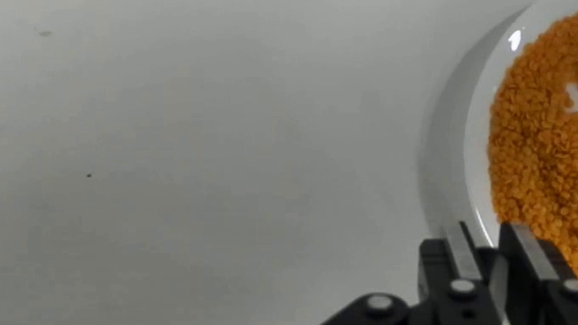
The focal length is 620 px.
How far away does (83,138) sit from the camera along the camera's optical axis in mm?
341

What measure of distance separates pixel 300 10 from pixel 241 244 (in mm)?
124

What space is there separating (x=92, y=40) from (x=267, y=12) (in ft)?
0.31

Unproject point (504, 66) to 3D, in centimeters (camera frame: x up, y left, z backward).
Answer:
(4.5, -10.1, -27.7)

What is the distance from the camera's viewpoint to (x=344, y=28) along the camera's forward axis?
31.5cm

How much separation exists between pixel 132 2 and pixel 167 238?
124 mm

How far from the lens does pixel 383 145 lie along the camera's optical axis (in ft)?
1.00

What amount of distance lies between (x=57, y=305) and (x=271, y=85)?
16.1 centimetres

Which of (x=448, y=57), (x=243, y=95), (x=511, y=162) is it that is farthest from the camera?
(x=243, y=95)

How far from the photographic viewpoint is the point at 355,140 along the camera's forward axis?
0.31 m

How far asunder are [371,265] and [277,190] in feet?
0.20

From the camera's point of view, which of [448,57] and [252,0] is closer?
[448,57]

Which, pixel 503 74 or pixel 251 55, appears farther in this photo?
pixel 251 55

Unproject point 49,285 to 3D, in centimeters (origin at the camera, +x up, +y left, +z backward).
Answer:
(-6.5, 12.4, -34.0)

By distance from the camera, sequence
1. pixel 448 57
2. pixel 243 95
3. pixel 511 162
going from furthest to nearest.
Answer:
pixel 243 95, pixel 448 57, pixel 511 162

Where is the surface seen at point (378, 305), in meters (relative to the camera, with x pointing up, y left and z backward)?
(-0.027, -0.017, -0.114)

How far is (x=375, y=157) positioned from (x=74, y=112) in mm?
160

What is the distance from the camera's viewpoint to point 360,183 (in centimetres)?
30.6

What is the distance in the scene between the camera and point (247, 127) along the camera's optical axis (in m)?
0.32

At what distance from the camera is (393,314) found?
113 millimetres

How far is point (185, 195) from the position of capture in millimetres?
327

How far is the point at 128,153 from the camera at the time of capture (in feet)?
1.10

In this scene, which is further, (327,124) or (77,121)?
(77,121)
